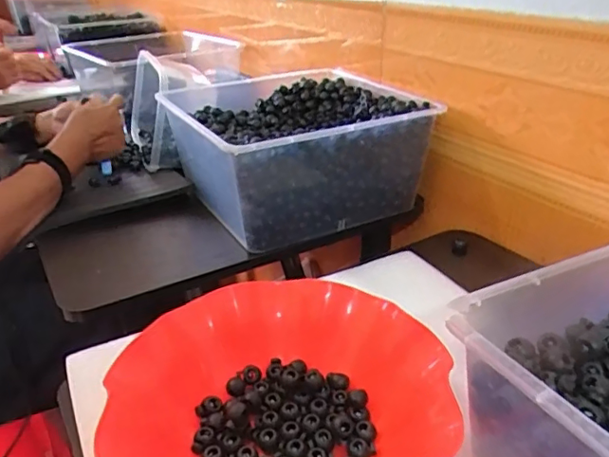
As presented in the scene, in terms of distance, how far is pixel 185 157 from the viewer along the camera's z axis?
912 mm

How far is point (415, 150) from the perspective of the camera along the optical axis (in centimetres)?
68.9

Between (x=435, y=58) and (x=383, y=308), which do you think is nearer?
(x=383, y=308)

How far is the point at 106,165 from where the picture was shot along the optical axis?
84.9cm

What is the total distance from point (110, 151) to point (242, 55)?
341mm

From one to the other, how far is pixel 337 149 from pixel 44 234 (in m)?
0.40

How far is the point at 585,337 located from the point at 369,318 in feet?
0.53

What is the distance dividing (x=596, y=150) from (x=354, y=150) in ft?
0.82

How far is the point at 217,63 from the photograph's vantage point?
1163 millimetres

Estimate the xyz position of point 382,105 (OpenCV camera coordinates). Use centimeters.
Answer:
(10.8, -16.9, 75.8)

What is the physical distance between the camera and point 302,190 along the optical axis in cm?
65.9

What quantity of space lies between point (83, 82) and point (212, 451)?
1.19 meters

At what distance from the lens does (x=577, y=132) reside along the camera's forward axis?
54.9 cm

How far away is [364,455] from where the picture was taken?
0.38 metres

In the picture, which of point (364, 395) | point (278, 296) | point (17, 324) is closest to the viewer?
point (364, 395)

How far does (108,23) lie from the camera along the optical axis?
150.9 centimetres

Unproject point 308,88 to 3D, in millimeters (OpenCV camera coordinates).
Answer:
(6, -210, 825)

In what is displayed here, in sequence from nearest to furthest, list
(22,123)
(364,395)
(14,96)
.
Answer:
(364,395) < (22,123) < (14,96)

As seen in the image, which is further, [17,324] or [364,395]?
[17,324]

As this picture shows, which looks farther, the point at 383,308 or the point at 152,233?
the point at 152,233

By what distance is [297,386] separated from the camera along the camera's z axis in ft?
1.41

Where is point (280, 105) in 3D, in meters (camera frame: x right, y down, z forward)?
(-0.036, -0.181, 0.809)

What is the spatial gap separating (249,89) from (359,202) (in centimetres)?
25.3
